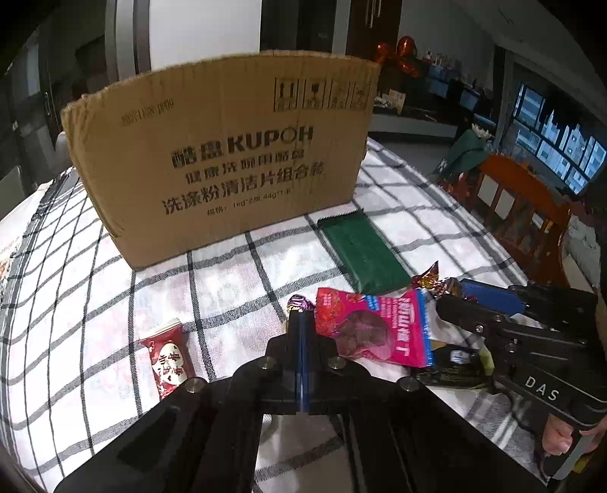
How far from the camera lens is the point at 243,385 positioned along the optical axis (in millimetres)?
71

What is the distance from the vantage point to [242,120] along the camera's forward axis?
117mm

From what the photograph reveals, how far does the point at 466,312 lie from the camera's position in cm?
10.6

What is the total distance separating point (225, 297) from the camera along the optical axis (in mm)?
153

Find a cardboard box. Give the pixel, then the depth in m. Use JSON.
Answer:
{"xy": [224, 159], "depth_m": 0.132}

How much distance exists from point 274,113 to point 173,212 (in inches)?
3.65

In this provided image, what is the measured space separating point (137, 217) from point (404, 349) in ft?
0.611

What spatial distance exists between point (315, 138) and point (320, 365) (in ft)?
0.472

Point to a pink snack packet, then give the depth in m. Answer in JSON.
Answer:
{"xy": [374, 328], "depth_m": 0.122}

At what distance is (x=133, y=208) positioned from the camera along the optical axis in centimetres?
12.0

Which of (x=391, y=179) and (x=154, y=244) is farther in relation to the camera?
(x=391, y=179)

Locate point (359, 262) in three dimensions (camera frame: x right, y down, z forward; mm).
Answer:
(45, 4, 175)

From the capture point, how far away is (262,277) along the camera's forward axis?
6.55 inches

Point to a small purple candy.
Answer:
[302, 303]

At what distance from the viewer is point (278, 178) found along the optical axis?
0.541 feet

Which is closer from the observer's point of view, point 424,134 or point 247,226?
point 247,226

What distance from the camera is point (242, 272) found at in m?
0.168

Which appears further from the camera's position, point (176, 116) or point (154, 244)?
point (154, 244)

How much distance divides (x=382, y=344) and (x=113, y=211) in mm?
184

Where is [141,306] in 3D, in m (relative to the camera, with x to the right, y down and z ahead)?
(-0.118, 0.036, 0.141)
